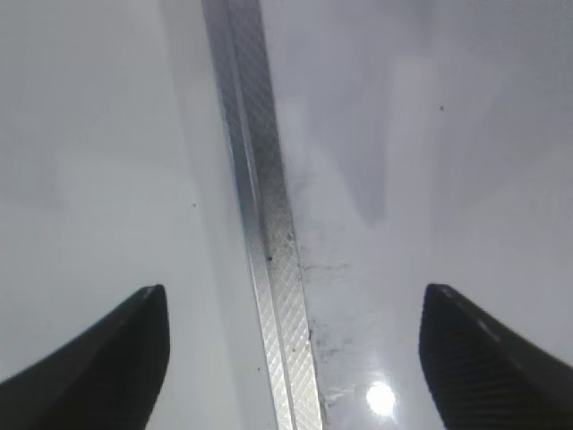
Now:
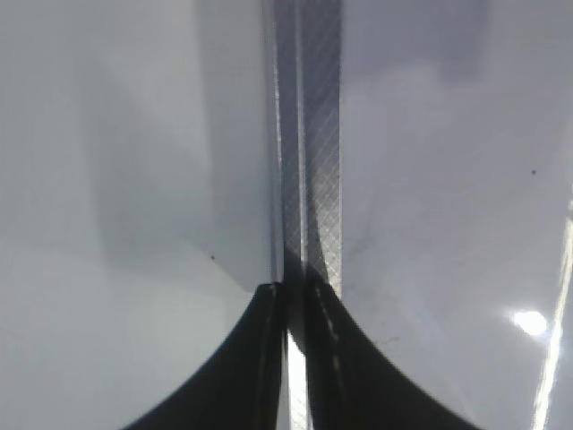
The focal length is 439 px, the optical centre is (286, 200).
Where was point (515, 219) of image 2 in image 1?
[449, 160]
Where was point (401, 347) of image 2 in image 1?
[363, 281]
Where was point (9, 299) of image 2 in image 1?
[49, 247]
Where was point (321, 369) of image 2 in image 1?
on the gripper
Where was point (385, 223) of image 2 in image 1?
[332, 170]
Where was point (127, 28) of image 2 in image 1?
[119, 35]
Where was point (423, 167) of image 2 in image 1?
[358, 120]
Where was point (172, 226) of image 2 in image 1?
[163, 183]
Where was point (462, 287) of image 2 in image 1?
[411, 224]
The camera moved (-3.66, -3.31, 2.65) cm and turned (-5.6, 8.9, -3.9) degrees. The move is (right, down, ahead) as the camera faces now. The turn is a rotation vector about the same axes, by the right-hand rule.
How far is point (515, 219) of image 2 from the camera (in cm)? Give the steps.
Same point in image 1: (449, 160)
Lens distortion: small
Corrected for the turn = (449, 160) rotated by (5.6, -8.9, 3.9) degrees = (380, 128)
Parallax in x = 380 - 515 = -135 px
Pixels from centre = 380 - 286 = 94 px
Depth = (focal length * move right - pixels from centre * move ahead) / parallax = (439 * (-3.66) - 94 * 2.65) / (-135) = (-1606.74 - 249.1) / (-135) = -1855.84 / (-135) = 13.7 cm
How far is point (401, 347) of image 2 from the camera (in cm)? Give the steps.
Same point in image 1: (363, 281)
Lens distortion: small
Corrected for the turn = (363, 281) rotated by (5.6, -8.9, 3.9) degrees = (289, 239)
Parallax in x = 289 - 401 = -112 px
Pixels from centre = 289 - 286 = 3 px
Depth = (focal length * move right - pixels from centre * move ahead) / parallax = (439 * (-3.66) - 3 * 2.65) / (-112) = (-1606.74 - 7.95) / (-112) = -1614.69 / (-112) = 14.4 cm
